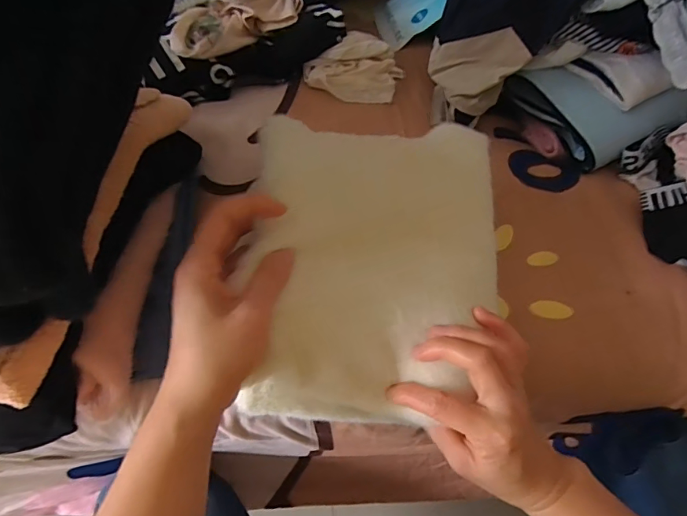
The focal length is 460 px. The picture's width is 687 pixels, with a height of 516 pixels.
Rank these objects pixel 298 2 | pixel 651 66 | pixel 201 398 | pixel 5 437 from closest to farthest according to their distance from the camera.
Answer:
pixel 201 398
pixel 5 437
pixel 651 66
pixel 298 2

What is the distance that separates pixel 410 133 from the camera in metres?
0.56

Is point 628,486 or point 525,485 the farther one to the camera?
point 628,486

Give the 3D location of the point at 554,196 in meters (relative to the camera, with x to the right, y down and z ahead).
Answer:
(0.231, -0.067, 0.506)

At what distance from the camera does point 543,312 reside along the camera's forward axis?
0.42 meters

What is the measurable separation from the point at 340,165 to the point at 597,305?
0.28 m

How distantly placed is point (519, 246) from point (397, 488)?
13.17 inches

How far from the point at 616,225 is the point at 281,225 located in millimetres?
365

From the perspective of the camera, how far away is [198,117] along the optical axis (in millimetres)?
554

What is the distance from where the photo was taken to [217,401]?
281mm

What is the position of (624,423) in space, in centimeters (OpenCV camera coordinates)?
(27.3, 16.0, 44.9)

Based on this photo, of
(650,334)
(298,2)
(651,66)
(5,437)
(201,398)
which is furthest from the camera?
(298,2)

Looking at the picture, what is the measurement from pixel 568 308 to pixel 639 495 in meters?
0.19

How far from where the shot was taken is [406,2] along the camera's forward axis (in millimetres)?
715

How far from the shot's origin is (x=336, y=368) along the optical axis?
1.110 feet

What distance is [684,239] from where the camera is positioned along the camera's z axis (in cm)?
45.8

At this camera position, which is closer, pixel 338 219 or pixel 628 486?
pixel 338 219

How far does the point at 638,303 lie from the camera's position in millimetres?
439

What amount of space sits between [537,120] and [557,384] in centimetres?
31.6

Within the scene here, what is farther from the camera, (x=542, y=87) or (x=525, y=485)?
(x=542, y=87)

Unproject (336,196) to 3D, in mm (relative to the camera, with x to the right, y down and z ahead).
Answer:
(-6, -49, 365)

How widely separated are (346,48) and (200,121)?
0.22 m

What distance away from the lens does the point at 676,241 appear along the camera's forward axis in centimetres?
46.2
